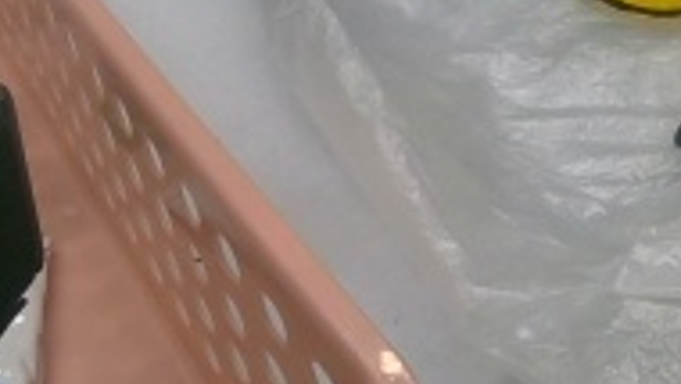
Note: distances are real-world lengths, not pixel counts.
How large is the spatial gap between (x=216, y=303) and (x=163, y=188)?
0.082 feet

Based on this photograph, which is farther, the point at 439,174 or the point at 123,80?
the point at 439,174

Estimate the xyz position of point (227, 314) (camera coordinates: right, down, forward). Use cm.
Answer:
(-2.1, 2.3, 14.9)

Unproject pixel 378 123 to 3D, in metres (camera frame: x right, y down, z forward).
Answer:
(0.013, -0.023, 0.256)

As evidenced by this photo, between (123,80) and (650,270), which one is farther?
(650,270)

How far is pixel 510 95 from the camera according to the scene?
0.267 meters

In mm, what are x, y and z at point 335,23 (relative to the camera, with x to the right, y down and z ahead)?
(-2, -62, 284)

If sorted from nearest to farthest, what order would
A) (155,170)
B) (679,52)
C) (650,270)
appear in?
(155,170), (650,270), (679,52)

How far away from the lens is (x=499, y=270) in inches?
8.59

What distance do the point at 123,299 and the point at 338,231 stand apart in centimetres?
6.2

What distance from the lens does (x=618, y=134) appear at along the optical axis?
0.254m

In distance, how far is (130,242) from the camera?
0.672 feet

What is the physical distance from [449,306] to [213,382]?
0.067 meters

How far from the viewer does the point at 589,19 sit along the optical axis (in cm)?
29.7

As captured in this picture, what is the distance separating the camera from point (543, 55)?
282 millimetres

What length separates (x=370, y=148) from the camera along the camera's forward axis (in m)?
0.250

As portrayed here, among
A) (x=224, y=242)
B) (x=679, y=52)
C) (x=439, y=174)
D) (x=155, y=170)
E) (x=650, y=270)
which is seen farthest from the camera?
(x=679, y=52)

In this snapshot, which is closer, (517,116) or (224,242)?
(224,242)

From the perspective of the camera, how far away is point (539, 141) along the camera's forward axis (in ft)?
0.827

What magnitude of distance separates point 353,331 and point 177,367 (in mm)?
100

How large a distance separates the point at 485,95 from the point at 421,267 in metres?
0.077

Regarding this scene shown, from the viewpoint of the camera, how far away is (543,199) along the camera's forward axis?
9.27 inches

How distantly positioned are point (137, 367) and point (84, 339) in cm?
1.8
